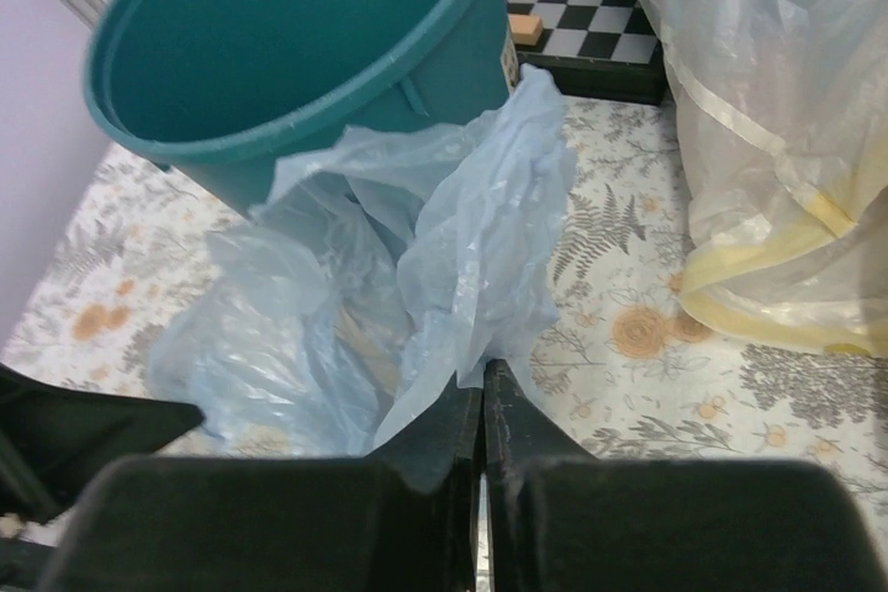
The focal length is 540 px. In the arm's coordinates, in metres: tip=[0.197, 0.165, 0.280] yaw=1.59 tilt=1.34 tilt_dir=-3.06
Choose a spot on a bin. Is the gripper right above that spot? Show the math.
Bin: pixel (280, 74)
Where the gripper would land: (484, 367)
Offset right in the picture ~ -0.194 m
Offset up in the picture ~ 0.292 m
Picture right, in the arm's axes = (cos(yaw), sin(yaw)) = (cos(1.59), sin(1.59)) = (-0.019, 1.000)
Picture up, in the arm's axes = (-sin(yaw), cos(yaw)) = (-1.000, -0.019)
Move = offset right * picture right + offset up * picture up = -0.194 * (-0.019, 1.000) + 0.292 * (-1.000, -0.019) = (-0.288, -0.200) m
New position = tip + move = (0.197, 0.165) + (-0.288, -0.200) = (-0.091, -0.035) m
Length of the move = sqrt((-0.288)**2 + (-0.200)**2) = 0.351 m
Lined up (within 0.02 m)? 0.351 >= 0.02, so no
